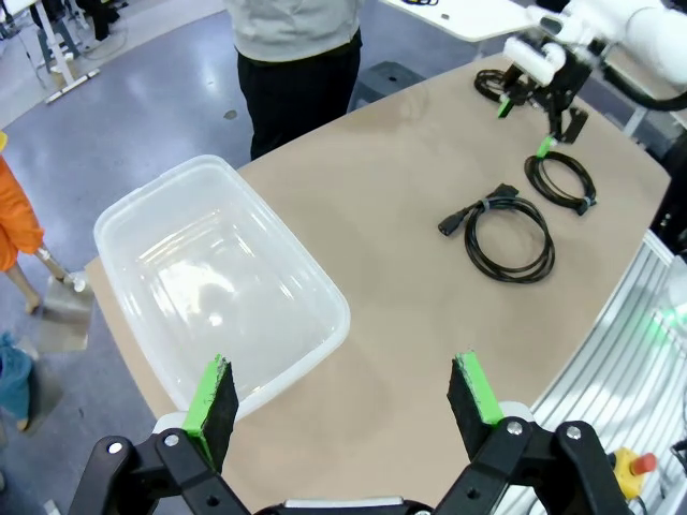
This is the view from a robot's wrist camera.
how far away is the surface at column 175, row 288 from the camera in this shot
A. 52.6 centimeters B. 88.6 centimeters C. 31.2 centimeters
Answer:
A. 52.6 centimeters
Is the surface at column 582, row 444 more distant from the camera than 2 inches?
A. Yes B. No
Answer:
A. Yes
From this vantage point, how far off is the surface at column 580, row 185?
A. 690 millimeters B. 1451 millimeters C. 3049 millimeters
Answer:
A. 690 millimeters
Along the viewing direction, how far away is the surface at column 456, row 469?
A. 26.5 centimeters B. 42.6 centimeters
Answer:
B. 42.6 centimeters
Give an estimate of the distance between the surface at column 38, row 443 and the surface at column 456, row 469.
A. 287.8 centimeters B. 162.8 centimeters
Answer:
B. 162.8 centimeters
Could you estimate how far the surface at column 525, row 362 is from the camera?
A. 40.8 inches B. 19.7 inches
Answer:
B. 19.7 inches
